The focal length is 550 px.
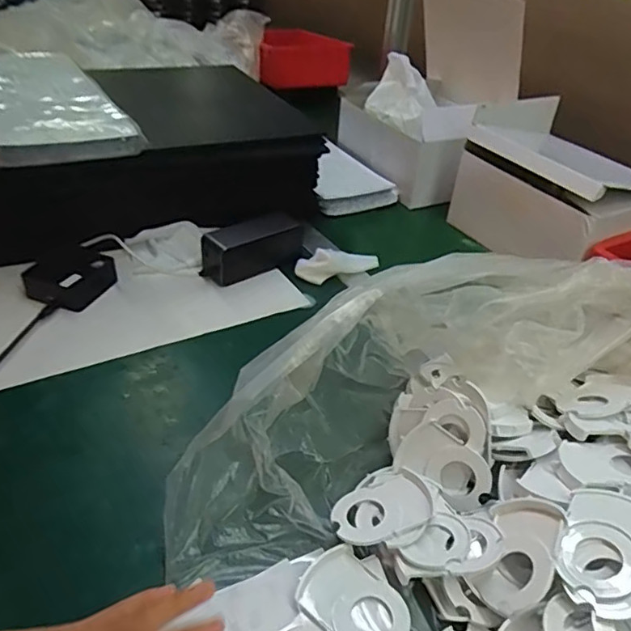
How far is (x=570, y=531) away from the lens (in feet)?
1.190

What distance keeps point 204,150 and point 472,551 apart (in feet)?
1.884

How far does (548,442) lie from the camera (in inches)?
17.51

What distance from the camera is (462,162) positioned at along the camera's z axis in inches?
33.17

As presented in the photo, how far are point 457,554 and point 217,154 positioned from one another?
56.8cm

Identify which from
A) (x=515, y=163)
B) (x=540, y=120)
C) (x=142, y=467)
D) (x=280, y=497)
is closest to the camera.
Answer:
(x=280, y=497)

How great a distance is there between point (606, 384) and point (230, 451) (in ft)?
1.126

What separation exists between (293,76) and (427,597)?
1.182 meters

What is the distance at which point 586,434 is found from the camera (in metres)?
0.431

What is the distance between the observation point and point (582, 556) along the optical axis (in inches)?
13.87

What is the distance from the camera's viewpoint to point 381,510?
422mm

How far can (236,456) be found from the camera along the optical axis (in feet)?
1.438

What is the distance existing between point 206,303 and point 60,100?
31.8cm

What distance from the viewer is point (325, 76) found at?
1.309 m

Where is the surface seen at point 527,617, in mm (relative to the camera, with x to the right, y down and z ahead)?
(141, 201, 349)

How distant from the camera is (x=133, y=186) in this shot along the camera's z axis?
2.282 ft

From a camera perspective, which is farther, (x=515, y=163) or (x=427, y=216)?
(x=427, y=216)

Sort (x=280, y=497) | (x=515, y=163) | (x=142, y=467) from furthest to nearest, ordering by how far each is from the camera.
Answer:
(x=515, y=163), (x=142, y=467), (x=280, y=497)

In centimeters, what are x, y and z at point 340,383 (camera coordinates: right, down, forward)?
(2.4, 6.6, 52.8)

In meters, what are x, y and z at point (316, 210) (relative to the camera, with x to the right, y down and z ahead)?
(0.003, -0.162, 0.876)

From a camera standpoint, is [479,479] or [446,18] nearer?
[479,479]

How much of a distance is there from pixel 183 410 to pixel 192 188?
1.108 feet

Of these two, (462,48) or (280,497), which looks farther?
(462,48)
